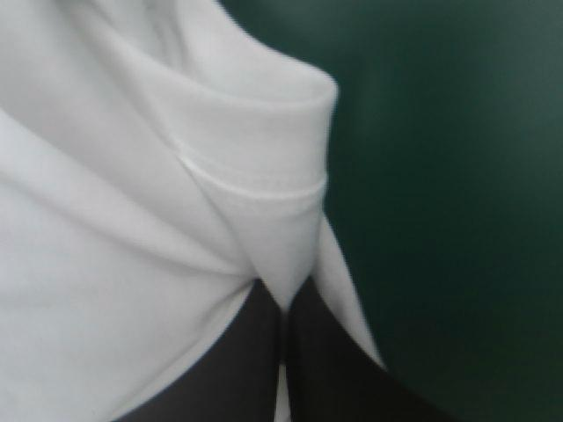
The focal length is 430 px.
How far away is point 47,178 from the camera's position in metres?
0.117

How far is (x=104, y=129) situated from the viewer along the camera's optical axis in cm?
10.9

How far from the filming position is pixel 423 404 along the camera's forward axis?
6.4 cm

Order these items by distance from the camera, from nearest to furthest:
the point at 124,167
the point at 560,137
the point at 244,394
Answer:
the point at 244,394
the point at 560,137
the point at 124,167

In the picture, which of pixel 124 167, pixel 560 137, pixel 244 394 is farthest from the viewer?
pixel 124 167

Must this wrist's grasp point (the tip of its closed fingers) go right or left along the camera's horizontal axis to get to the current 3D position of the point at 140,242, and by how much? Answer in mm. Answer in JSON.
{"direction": "left", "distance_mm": 40}

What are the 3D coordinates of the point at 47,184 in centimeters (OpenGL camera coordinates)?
(-6.2, 0.2, -11.7)

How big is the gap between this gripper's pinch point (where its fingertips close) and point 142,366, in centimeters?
5.0

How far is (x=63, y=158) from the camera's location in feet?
0.385

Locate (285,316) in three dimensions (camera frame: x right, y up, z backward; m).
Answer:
(0.001, -0.029, -0.101)

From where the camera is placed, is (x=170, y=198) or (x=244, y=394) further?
(x=170, y=198)

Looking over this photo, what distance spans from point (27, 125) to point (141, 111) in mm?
32

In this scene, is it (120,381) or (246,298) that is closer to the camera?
(246,298)

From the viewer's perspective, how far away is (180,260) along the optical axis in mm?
120

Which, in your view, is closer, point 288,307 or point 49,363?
point 288,307

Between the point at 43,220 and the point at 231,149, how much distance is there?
6.0cm

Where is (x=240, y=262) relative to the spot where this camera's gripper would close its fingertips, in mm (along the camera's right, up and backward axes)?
(-12, 13, 6)

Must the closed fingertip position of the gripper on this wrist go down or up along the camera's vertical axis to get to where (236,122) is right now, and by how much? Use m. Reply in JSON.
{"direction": "up", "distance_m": 0.048}

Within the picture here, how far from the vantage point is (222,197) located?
0.109 m

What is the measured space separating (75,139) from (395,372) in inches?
4.08

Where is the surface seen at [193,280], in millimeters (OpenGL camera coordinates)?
(-24, -25, -123)

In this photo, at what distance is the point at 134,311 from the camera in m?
0.128

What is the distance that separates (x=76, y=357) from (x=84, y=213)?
0.051m

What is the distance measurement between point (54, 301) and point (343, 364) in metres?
0.096

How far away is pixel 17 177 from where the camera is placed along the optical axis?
11.8 centimetres

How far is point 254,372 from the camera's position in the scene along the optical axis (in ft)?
0.239

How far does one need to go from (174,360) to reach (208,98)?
0.080m
